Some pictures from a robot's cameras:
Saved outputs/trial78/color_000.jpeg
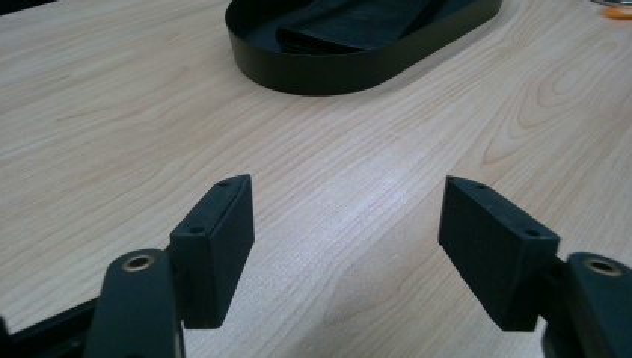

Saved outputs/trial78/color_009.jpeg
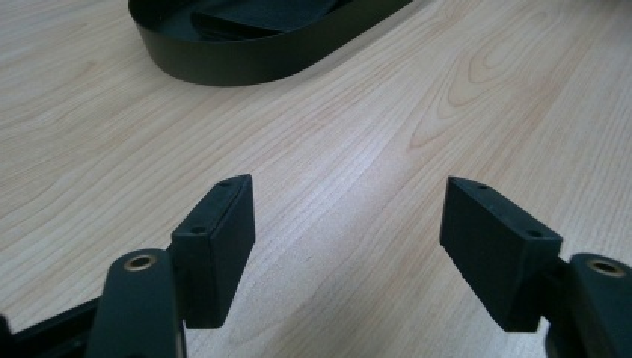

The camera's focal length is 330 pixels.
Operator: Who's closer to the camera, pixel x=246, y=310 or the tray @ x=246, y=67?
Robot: pixel x=246, y=310
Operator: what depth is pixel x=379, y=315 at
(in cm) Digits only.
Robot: 12.6
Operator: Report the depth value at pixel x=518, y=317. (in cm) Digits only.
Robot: 7.1
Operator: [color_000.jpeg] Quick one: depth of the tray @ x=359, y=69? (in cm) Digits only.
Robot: 22.7
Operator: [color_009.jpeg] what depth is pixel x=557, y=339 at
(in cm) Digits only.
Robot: 6.3
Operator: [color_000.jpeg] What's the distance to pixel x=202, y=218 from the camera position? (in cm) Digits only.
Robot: 7.5
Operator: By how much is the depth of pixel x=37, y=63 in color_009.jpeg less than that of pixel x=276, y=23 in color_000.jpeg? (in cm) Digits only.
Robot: 7.3
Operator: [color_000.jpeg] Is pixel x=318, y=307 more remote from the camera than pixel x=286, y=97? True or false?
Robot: False.
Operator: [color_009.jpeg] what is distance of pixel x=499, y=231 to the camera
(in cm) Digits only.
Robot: 7.4
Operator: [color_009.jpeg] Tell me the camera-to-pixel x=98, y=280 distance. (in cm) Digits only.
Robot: 13.7
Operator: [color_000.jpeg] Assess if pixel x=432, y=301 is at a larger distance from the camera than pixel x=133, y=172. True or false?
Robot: False.
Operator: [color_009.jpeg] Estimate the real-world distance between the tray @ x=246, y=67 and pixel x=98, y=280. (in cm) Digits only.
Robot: 14.1
